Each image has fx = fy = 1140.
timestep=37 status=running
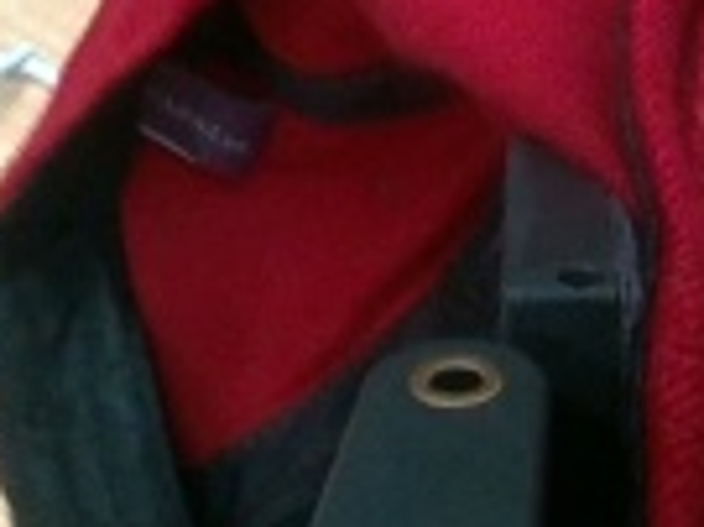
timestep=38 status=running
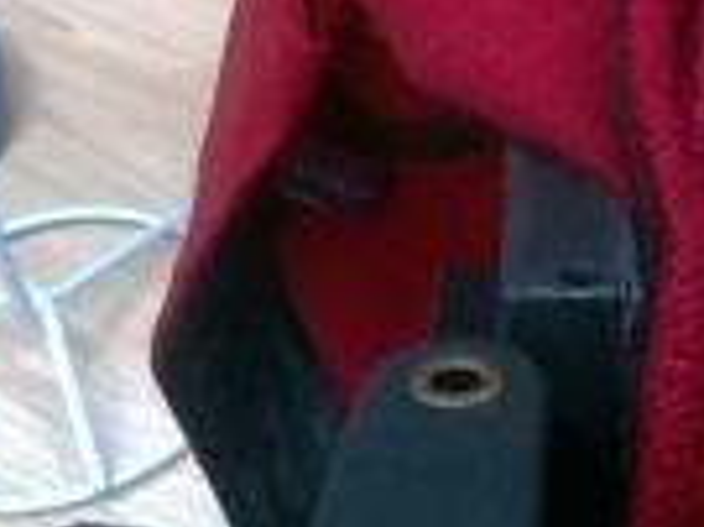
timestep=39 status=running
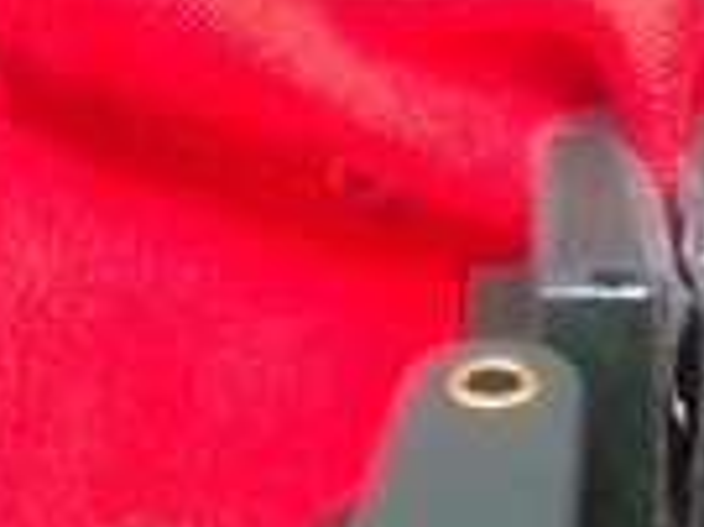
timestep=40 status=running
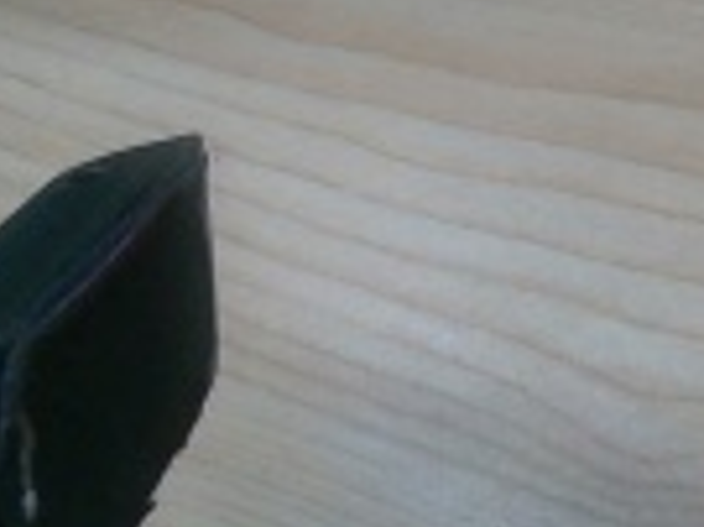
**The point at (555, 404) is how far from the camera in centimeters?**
The point at (555, 404) sits about 14.3 cm away.

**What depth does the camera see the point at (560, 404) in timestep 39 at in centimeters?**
Roughly 7.1 cm from the viewpoint.

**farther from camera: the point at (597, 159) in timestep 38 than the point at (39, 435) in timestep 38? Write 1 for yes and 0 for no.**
0

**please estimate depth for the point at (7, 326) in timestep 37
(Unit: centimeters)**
16.2 cm, roughly.

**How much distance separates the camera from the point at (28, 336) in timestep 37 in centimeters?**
Around 16.2 cm.

